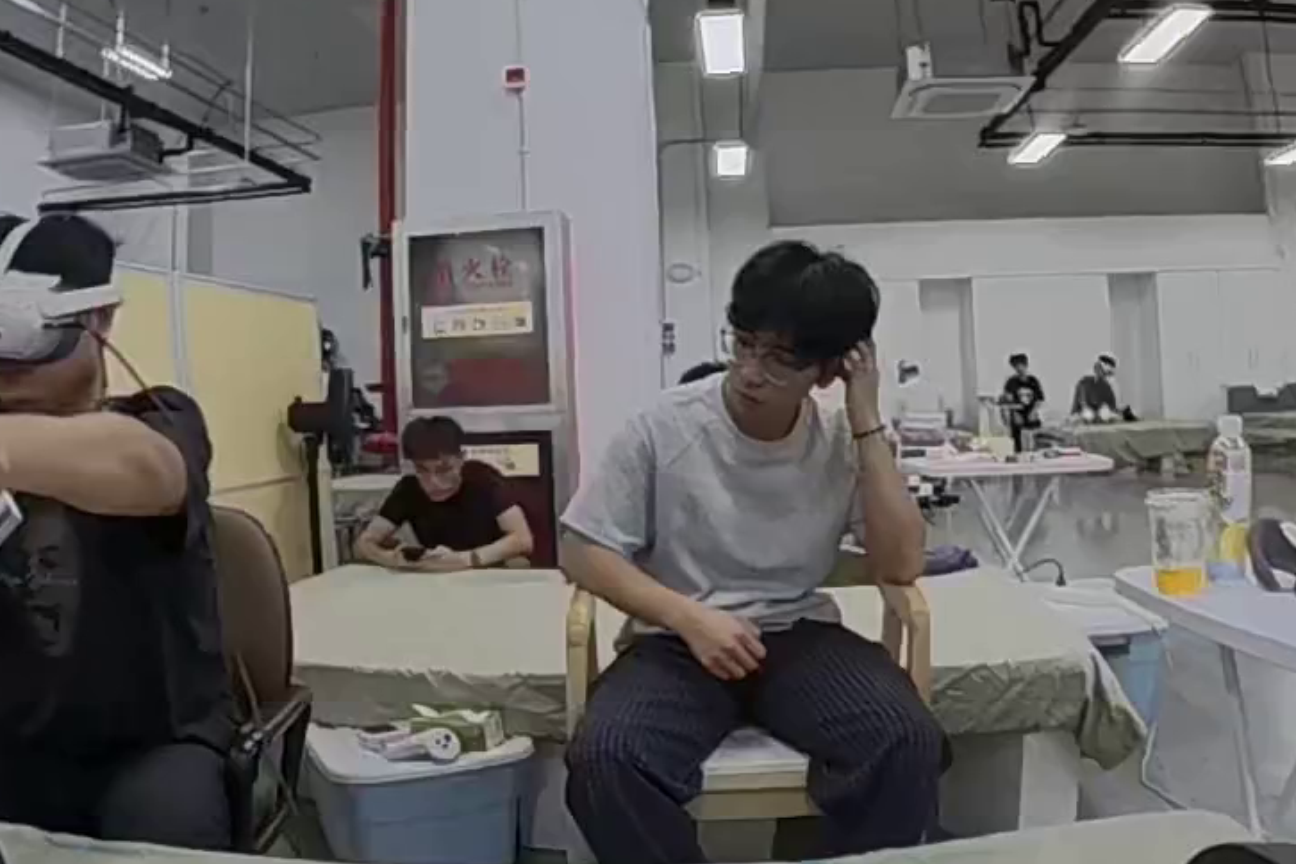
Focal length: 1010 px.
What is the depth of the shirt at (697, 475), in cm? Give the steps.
True size ~ 40.0 cm
Edges: (613, 438), (839, 540)
Size in pixels = sqrt((839 - 613)**2 + (540 - 438)**2) = 248 px
Depth = focal length * true size / size in pixels = 1010 * 40.0 / 248 = 162.9 cm
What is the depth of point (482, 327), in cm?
400.1
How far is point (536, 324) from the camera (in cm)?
399.5
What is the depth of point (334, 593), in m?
2.663
